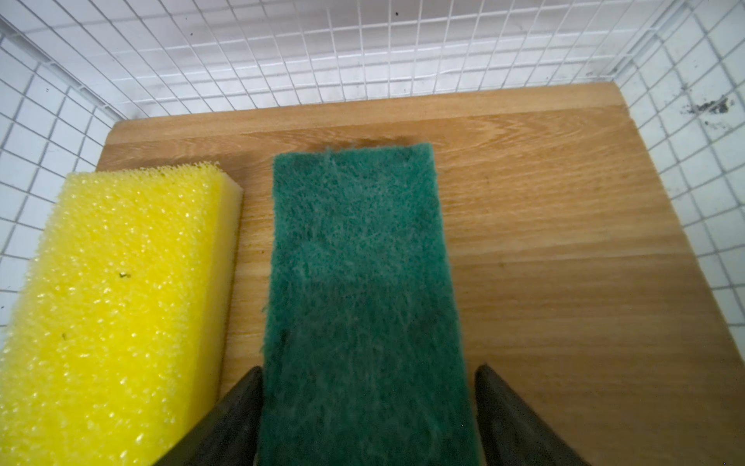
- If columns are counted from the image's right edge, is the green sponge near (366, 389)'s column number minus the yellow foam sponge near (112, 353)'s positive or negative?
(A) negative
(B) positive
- A
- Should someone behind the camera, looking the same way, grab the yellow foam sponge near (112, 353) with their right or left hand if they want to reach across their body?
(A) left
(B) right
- B
